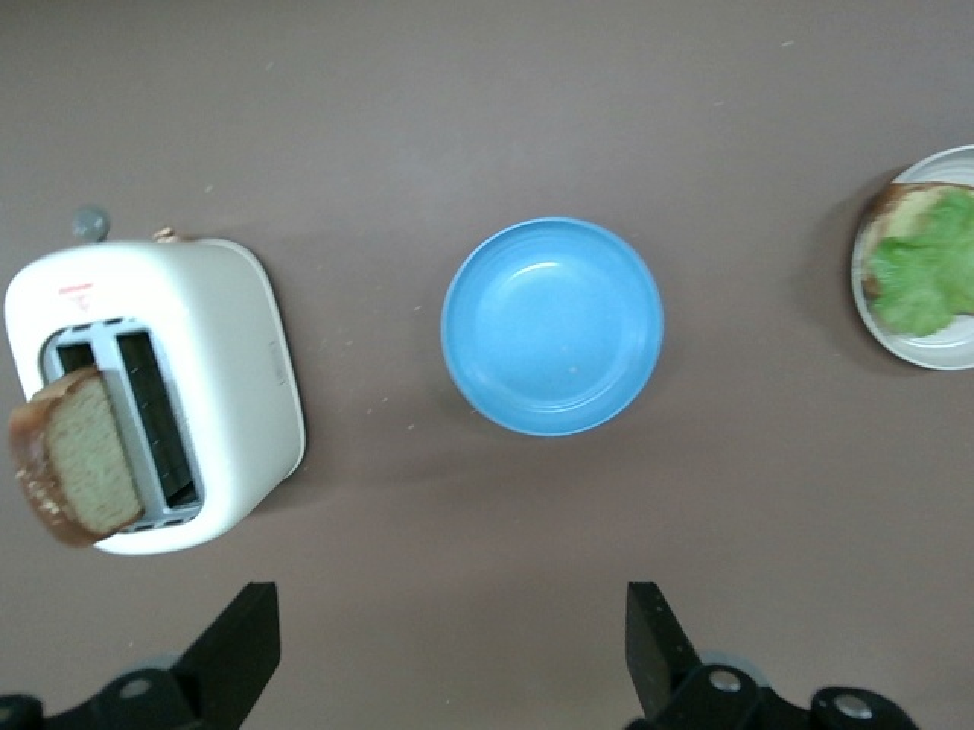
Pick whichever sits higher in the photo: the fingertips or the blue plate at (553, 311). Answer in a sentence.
In the photo, the blue plate at (553, 311) appears higher than the fingertips.

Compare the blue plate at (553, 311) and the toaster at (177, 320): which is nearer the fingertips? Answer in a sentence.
Closest is the toaster.

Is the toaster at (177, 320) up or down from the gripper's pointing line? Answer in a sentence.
You'd move up.

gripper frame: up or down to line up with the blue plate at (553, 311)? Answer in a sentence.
Shift up.

